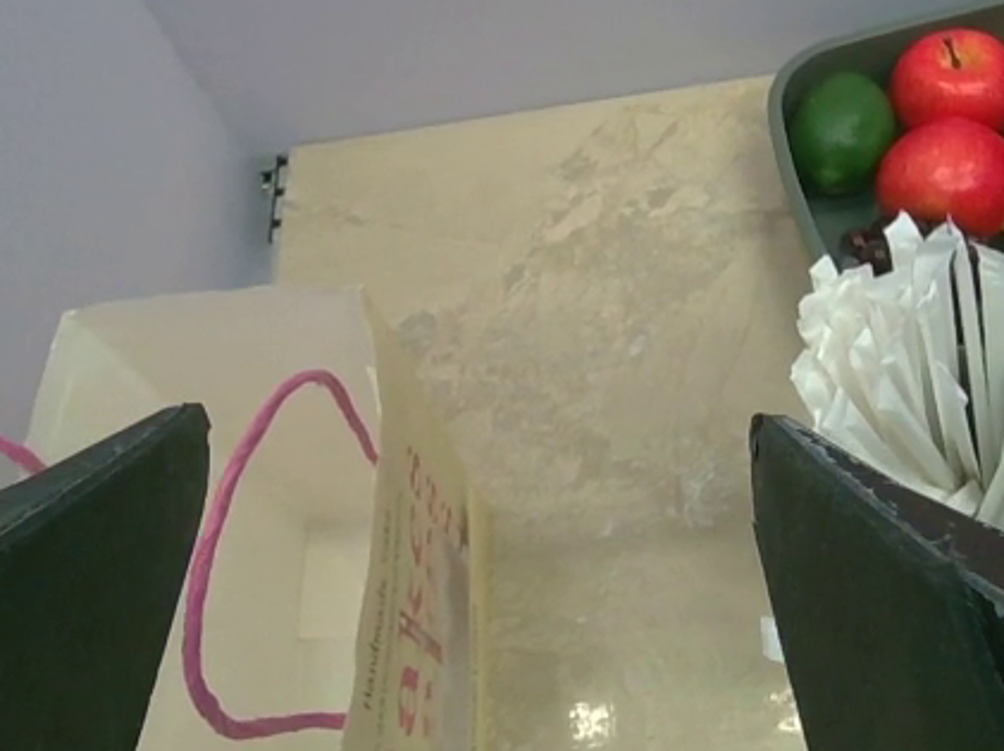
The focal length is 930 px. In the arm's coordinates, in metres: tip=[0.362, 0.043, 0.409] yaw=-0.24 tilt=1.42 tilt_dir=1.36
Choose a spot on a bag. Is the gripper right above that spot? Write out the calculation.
Bag: pixel (428, 652)
Going straight down, the gripper lands at: (648, 738)
Offset right in the image ≈ -0.068 m
Offset up in the image ≈ 0.011 m
Image right, in the arm's axes = (cos(yaw), sin(yaw)) = (cos(-0.24), sin(-0.24)) = (0.971, -0.238)
Image up, in the arm's axes = (-sin(yaw), cos(yaw)) = (0.238, 0.971)
Move = offset right * image right + offset up * image up = -0.068 * (0.971, -0.238) + 0.011 * (0.238, 0.971) = (-0.063, 0.027) m
New position = tip + move = (0.362, 0.043) + (-0.063, 0.027) = (0.299, 0.070) m
Length of the move = sqrt((-0.063)^2 + 0.027^2) = 0.069 m
Lined up (within 0.02 m)? 0.069 >= 0.02, so no
